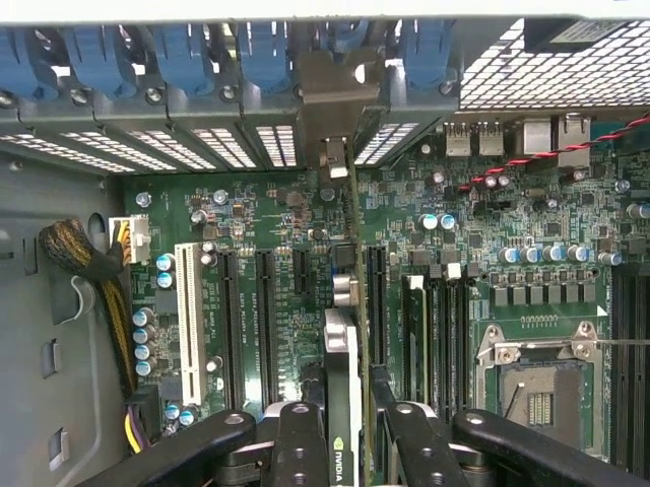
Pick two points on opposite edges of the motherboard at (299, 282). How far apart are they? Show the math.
Physical size: about 27.6 cm
Endpoints: (131, 272), (612, 303)
Apparent size = sqrt((612 - 131)^2 + (303 - 272)^2) = 482 px
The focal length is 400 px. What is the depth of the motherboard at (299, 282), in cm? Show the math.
Distance = focal length * physical size / apparent size = 400 * 27.6 / 482 = 22.9 cm
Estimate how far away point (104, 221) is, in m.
0.207
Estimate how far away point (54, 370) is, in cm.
16.5
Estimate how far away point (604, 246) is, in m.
0.230
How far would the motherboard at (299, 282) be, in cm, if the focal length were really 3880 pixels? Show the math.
Distance = focal length * physical size / apparent size = 3880 * 27.6 / 482 = 222.2 cm
